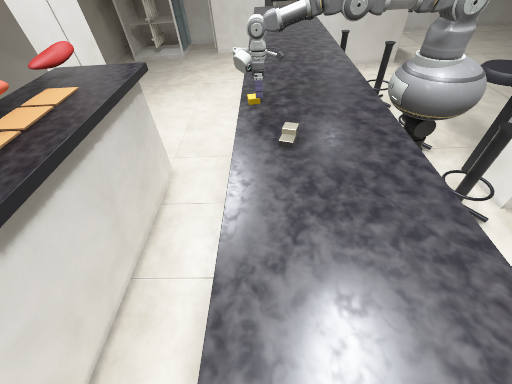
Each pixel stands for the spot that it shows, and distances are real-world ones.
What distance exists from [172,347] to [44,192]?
899mm

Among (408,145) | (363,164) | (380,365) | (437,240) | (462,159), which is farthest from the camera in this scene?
(462,159)

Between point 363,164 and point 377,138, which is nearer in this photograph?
point 363,164

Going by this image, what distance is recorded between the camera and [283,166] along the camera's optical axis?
748 mm

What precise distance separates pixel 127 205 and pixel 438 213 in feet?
4.882

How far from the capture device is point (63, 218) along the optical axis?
3.293 feet

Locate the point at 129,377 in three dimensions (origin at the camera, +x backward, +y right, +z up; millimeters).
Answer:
(-1120, -582, -853)

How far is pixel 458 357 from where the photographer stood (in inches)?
15.22

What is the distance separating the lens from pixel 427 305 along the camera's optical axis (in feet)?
1.455

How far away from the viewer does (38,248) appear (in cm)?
89.2

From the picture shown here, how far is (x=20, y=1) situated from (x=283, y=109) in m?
2.357

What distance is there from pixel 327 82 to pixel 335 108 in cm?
26.8

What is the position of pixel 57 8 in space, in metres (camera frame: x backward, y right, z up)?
(-2.178, -1.776, 1.642)

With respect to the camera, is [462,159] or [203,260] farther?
[462,159]

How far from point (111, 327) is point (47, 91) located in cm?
128.2

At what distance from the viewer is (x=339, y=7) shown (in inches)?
31.59

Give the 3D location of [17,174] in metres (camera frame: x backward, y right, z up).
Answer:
(-0.801, -0.785, 0.058)

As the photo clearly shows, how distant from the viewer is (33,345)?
34.02 inches

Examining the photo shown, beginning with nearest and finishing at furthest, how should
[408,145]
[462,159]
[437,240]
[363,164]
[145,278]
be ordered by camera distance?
1. [437,240]
2. [363,164]
3. [408,145]
4. [145,278]
5. [462,159]

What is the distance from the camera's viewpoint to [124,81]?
4.440 ft

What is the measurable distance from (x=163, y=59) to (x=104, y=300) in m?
4.561

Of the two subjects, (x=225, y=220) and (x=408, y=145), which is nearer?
(x=225, y=220)

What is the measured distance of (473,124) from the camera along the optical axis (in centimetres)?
240.7
